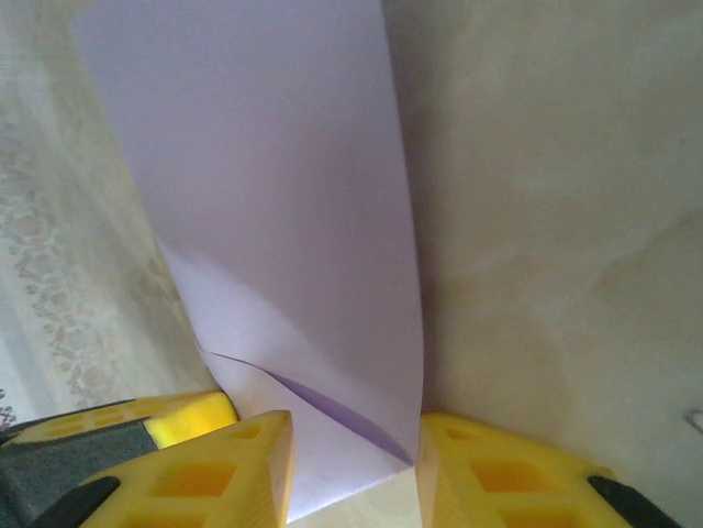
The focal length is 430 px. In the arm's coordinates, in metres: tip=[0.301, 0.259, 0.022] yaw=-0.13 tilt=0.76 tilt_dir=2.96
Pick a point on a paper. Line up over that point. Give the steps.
Paper: at (253, 112)
Going straight down, the gripper lands at: (383, 408)
Offset right in the image: about -0.039 m
Offset up in the image: about 0.064 m
Image right, in the arm's axes = (cos(yaw), sin(yaw)) = (cos(-0.13), sin(-0.13)) = (0.992, -0.130)
Image up, in the arm's axes = (-sin(yaw), cos(yaw)) = (0.130, 0.992)
Move = offset right * image right + offset up * image up = -0.039 * (0.992, -0.130) + 0.064 * (0.130, 0.992) = (-0.030, 0.069) m
Goal = tip + move = (0.301, 0.259) + (-0.030, 0.069) = (0.271, 0.328) m
Length of the move = sqrt((-0.030)^2 + 0.069^2) = 0.075 m
Lined up before moving (within 0.02 m)? 0.075 >= 0.02, so no
